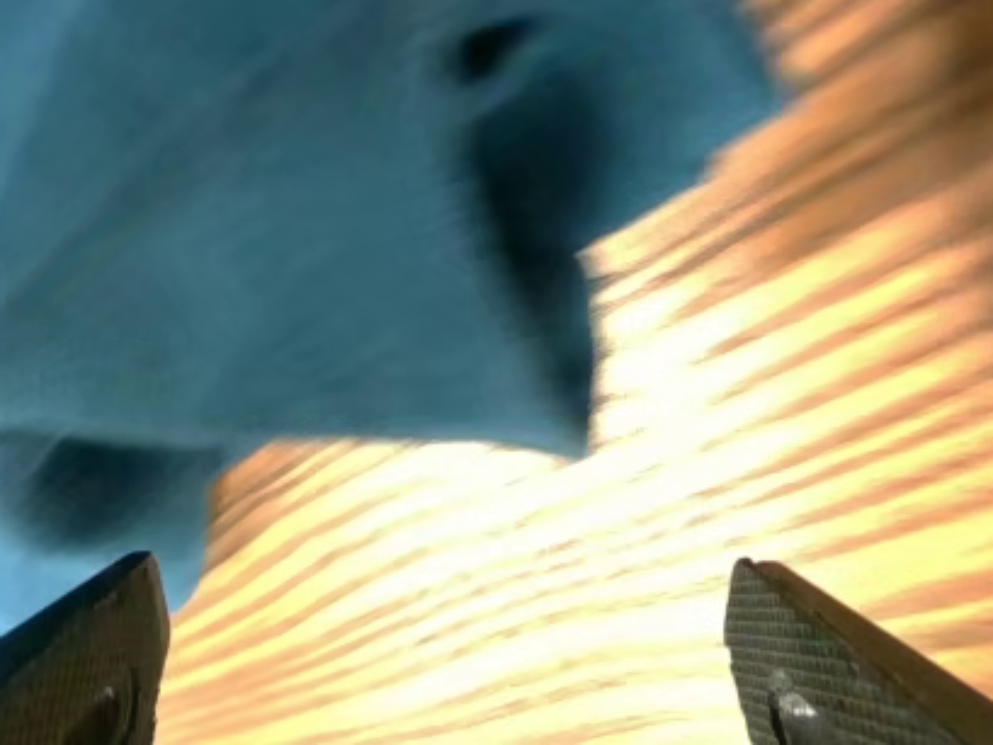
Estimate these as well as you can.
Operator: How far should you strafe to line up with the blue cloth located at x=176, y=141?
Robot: 0.044 m to the left
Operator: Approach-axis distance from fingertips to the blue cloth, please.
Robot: 0.047 m
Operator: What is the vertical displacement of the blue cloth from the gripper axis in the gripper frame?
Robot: 0.044 m up
